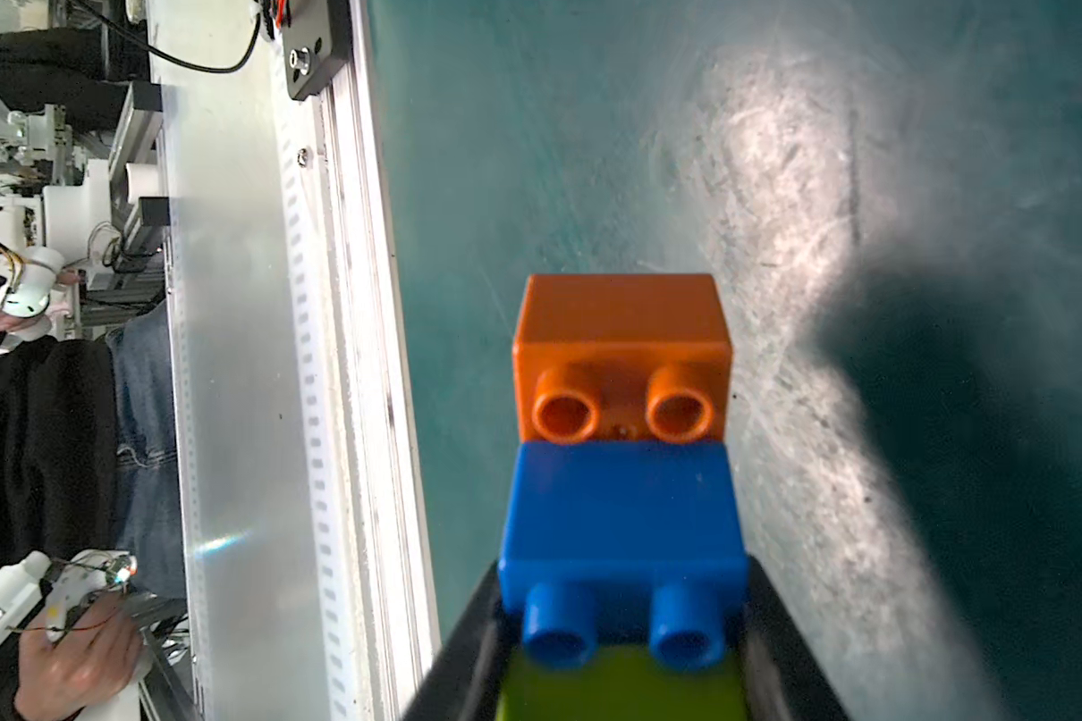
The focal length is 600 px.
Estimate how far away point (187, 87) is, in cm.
56.5
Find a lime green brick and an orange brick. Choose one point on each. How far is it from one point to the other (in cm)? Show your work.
Lime green brick: at (619, 698), depth ≈ 7.0 cm
Orange brick: at (624, 355), depth ≈ 8.5 cm
Difference in the image plane ≈ 3.5 cm
Depth difference = 8.5 - 7.0 = 1.5 cm
Distance = √(difference in the image plane² + depth difference²) = √(3.5² + 1.5²) = 3.8 cm
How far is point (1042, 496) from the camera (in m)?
0.099
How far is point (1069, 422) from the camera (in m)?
0.096
